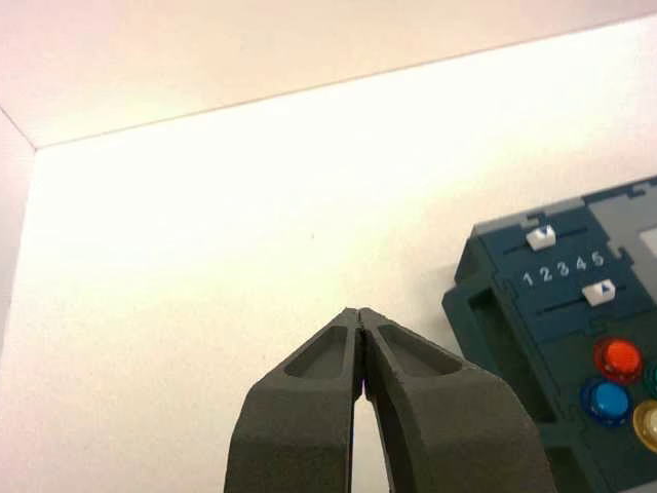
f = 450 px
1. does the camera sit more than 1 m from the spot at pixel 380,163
nope
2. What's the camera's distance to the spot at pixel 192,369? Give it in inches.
16.7 in
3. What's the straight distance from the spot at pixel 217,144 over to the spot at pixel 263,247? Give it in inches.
6.8 in
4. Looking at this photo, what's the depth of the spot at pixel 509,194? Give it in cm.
49.5 cm
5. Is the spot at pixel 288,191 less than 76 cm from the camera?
yep
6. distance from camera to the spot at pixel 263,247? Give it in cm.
48.6 cm
